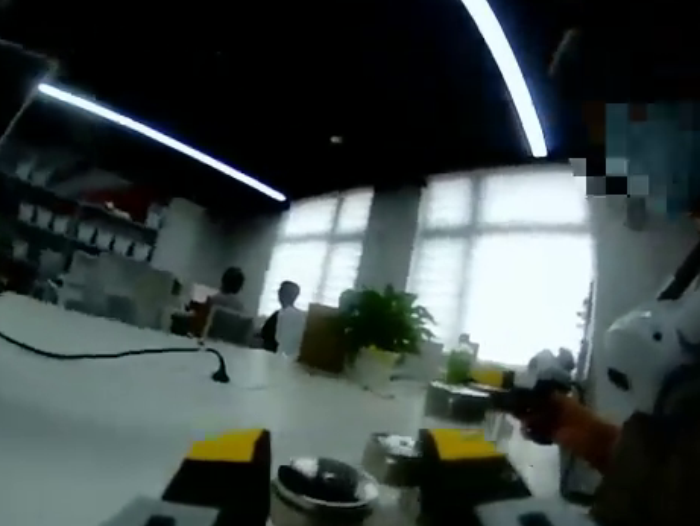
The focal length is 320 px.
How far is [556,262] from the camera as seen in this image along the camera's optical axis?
222.8 cm

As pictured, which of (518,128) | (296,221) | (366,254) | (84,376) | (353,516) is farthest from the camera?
(296,221)

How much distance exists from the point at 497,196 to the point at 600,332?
155.1 cm

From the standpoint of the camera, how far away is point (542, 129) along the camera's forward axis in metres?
1.928

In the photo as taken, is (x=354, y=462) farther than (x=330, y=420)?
No

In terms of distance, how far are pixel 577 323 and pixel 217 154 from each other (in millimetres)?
4558

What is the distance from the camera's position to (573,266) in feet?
6.942

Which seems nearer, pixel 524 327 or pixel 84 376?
pixel 84 376

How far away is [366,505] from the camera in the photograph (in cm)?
9.0

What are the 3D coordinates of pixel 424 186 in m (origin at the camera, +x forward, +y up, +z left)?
(3.281, 0.830, -0.794)

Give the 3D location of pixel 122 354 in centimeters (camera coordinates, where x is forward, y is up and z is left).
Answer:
(40.7, -14.2, 37.6)

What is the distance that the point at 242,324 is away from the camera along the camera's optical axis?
106.06 inches

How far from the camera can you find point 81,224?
11.049 ft

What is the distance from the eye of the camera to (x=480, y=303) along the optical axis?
2553 mm

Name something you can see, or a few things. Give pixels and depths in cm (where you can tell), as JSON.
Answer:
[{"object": "seasoning bottle", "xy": [316, 516], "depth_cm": 8.3}, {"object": "potted plant", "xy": [380, 329], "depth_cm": 111.7}, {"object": "black cable", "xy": [96, 356]}]

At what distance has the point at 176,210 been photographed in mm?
4732

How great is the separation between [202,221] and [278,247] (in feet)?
5.646

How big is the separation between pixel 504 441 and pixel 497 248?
93.40 inches
